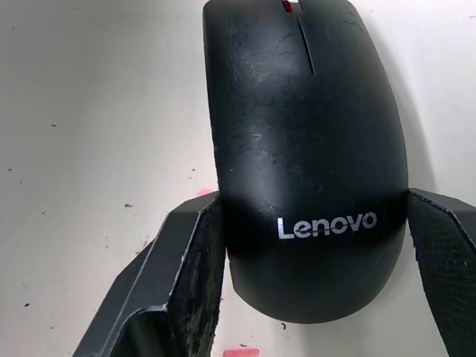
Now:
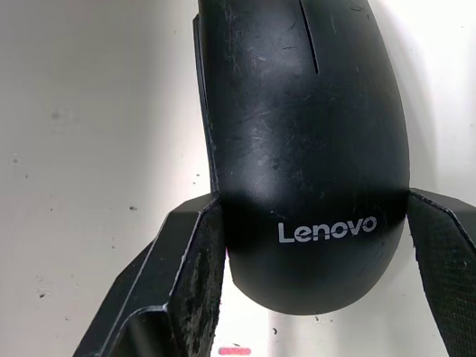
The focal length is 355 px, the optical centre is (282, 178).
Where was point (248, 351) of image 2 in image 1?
[256, 352]
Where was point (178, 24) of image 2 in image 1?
[174, 41]
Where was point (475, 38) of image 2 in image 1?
[446, 44]
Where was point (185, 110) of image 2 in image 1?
[183, 114]
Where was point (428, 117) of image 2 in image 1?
[415, 110]
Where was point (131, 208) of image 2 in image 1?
[126, 205]
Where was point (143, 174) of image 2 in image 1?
[141, 174]
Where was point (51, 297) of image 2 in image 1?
[36, 307]
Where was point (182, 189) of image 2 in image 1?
[180, 186]
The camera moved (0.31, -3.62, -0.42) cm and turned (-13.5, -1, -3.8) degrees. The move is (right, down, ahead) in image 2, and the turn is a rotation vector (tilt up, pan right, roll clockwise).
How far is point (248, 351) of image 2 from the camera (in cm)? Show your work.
Match in image 1: (256, 352)
Lens distortion: small
With the camera's turn undone = (256, 352) rotated by (13.5, 1, 3.8) degrees = (256, 256)
Disparity in y = 256 - 351 = -95 px
Pixels from centre = 256 - 178 = 78 px
Depth = (focal length * move down - pixels from centre * move ahead) / disparity = (355 * (-3.62) - 78 * (-0.42)) / (-95) = (-1285.1 - (-32.76)) / (-95) = -1252.34 / (-95) = 13.2 cm
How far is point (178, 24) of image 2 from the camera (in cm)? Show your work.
Match in image 1: (174, 41)
Lens distortion: small
With the camera's turn undone = (174, 41) rotated by (13.5, 1, 3.8) degrees = (180, -74)
Disparity in y = -74 - 24 = -98 px
Pixels from centre = -74 - 178 = -252 px
Depth = (focal length * move down - pixels from centre * move ahead) / disparity = (355 * (-3.62) - (-252) * (-0.42)) / (-98) = (-1285.1 - 105.84) / (-98) = -1390.94 / (-98) = 14.2 cm
